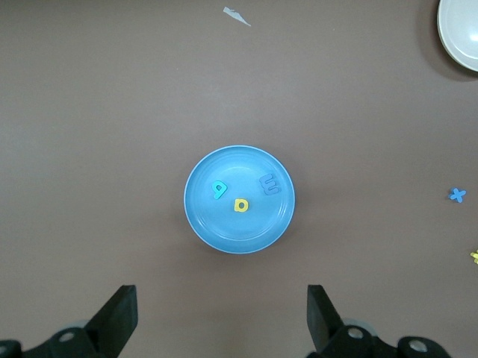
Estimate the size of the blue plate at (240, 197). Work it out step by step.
True span ≈ 19.7 cm
Opposite edges: (184, 199), (294, 199)
Apparent span = 294 − 184 = 110 px
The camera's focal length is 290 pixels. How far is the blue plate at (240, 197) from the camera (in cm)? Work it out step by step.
Depth = focal length × true span / apparent span = 290 × 19.7 / 110 = 51.9 cm
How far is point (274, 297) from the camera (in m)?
0.564
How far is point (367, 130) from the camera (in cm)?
52.5
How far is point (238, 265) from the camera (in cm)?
55.5
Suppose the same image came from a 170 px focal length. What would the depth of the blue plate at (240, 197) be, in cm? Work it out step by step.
Depth = focal length × true span / apparent span = 170 × 19.7 / 110 = 30.4 cm
